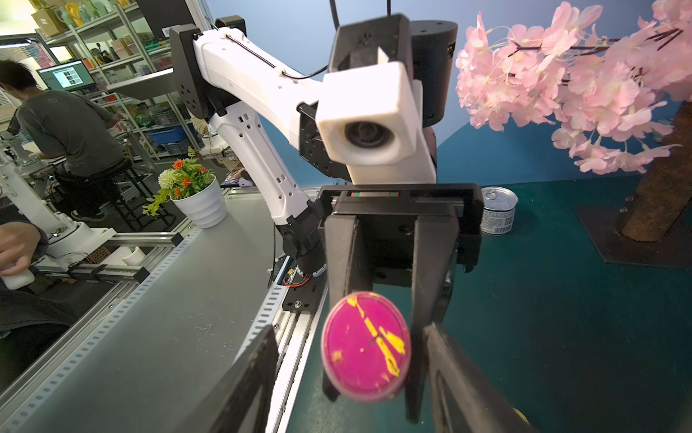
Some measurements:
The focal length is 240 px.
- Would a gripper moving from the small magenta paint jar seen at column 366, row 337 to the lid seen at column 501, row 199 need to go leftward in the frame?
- no
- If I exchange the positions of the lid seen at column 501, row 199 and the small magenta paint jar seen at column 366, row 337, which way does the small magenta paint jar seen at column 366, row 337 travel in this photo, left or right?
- right
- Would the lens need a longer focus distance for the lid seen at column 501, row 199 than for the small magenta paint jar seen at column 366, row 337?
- yes
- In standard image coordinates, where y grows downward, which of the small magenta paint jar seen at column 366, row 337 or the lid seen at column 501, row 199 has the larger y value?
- the small magenta paint jar
